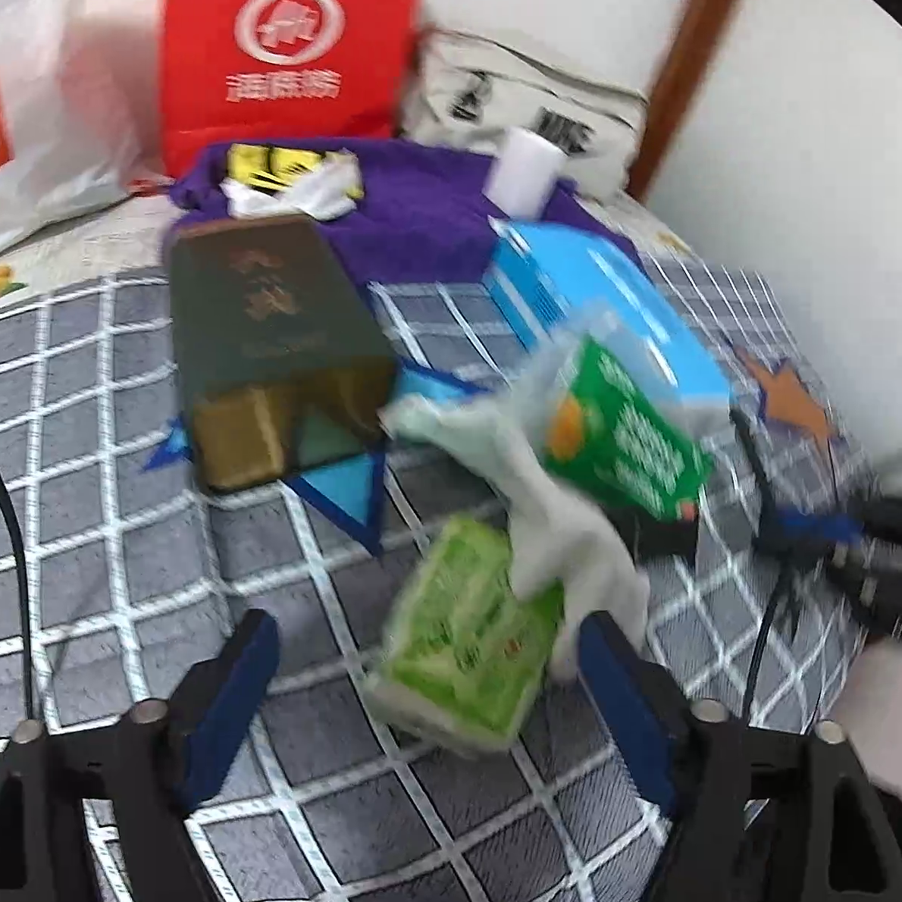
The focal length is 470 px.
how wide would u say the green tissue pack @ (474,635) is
Approximately 5.9 cm

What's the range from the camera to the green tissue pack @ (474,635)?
Approximately 14.7 cm

